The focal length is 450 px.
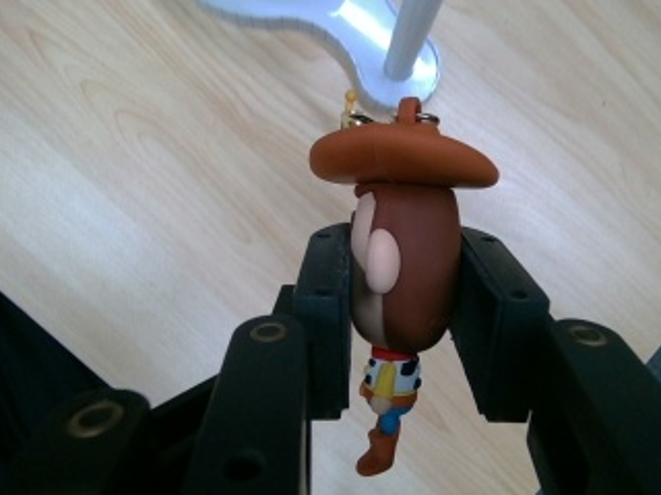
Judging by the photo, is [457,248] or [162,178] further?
[162,178]

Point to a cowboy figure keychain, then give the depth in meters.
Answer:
[401,265], 0.085 meters

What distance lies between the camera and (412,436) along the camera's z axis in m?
0.316

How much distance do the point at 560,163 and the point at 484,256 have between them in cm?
27.6

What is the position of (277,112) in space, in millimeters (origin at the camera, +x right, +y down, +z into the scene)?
(-36, -94, 315)

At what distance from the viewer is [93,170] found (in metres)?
0.314

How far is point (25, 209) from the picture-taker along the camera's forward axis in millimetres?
314

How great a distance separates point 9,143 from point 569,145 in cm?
38.9

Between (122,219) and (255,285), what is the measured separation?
3.90 inches

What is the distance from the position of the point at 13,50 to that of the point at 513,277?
1.197ft

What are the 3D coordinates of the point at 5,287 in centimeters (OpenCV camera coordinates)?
(-21.5, 2.7, 31.5)

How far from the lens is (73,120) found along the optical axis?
1.031ft

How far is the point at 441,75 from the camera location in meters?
0.316

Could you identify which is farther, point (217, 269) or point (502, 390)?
point (217, 269)

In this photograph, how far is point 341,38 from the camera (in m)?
0.302

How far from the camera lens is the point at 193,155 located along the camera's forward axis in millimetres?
315

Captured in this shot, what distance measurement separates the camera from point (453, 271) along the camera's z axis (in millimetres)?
89
